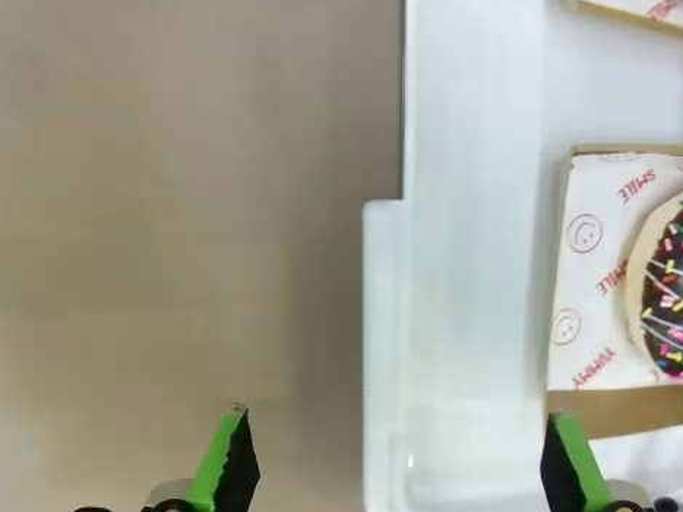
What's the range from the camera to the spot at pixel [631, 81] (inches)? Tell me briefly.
The camera is separated from the spot at pixel [631, 81] by 8.0 inches.
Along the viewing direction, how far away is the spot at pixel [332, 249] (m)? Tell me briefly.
The z-distance from the camera to the spot at pixel [332, 249] is 0.229 meters.
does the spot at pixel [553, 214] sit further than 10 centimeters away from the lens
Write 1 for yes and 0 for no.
1
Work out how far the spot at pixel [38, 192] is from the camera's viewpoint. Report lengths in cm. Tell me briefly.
The camera is separated from the spot at pixel [38, 192] by 22.0 centimeters.
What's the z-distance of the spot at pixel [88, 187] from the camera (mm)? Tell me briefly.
The spot at pixel [88, 187] lies at roughly 220 millimeters from the camera.
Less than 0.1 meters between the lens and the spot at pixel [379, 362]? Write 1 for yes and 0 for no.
0
